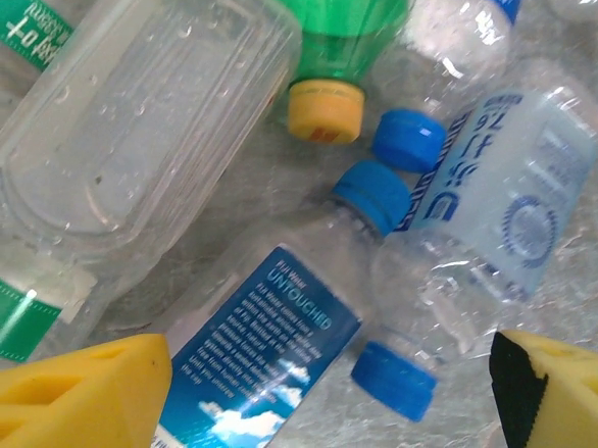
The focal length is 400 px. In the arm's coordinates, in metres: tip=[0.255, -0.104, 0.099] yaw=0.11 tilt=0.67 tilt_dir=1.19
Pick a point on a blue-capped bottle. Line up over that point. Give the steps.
Blue-capped bottle: at (450, 50)
Where the gripper would land: (289, 327)
Gap right in the image ≈ 0.073 m
Gap up in the image ≈ 0.108 m
Image right, in the arm's axes = (cos(yaw), sin(yaw)) = (cos(0.11), sin(0.11)) = (0.994, 0.110)
Image up, in the arm's axes = (-sin(yaw), cos(yaw)) = (-0.110, 0.994)
Move = gap right * image right + gap up * image up = 0.073 * (0.994, 0.110) + 0.108 * (-0.110, 0.994) = (0.061, 0.115) m
New position = tip + move = (0.255, -0.104) + (0.061, 0.115) = (0.316, 0.011) m
Length of the move = sqrt(0.061^2 + 0.115^2) = 0.130 m
Lined up to begin with (within 0.02 m)? 0.130 >= 0.02, so no
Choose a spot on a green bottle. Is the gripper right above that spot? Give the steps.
Green bottle: at (348, 3)
Where the gripper would land: (289, 327)
Gap right in the image ≈ 0.025 m
Gap up in the image ≈ 0.118 m
Image right, in the arm's axes = (cos(yaw), sin(yaw)) = (cos(0.11), sin(0.11)) = (0.994, 0.110)
Image up, in the arm's axes = (-sin(yaw), cos(yaw)) = (-0.110, 0.994)
Move = gap right * image right + gap up * image up = 0.025 * (0.994, 0.110) + 0.118 * (-0.110, 0.994) = (0.012, 0.120) m
New position = tip + move = (0.255, -0.104) + (0.012, 0.120) = (0.267, 0.016) m
Length of the move = sqrt(0.012^2 + 0.120^2) = 0.121 m
Lined up (within 0.02 m)? 0.121 >= 0.02, so no
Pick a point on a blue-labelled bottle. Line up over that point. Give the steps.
Blue-labelled bottle: at (454, 279)
Where the gripper would land: (289, 327)
Gap right in the image ≈ 0.064 m
Gap up in the image ≈ 0.013 m
Image right, in the arm's axes = (cos(yaw), sin(yaw)) = (cos(0.11), sin(0.11)) = (0.994, 0.110)
Image up, in the arm's axes = (-sin(yaw), cos(yaw)) = (-0.110, 0.994)
Move = gap right * image right + gap up * image up = 0.064 * (0.994, 0.110) + 0.013 * (-0.110, 0.994) = (0.062, 0.020) m
New position = tip + move = (0.255, -0.104) + (0.062, 0.020) = (0.317, -0.084) m
Length of the move = sqrt(0.062^2 + 0.020^2) = 0.065 m
Lined up to begin with (within 0.02 m)? 0.065 >= 0.02, so no
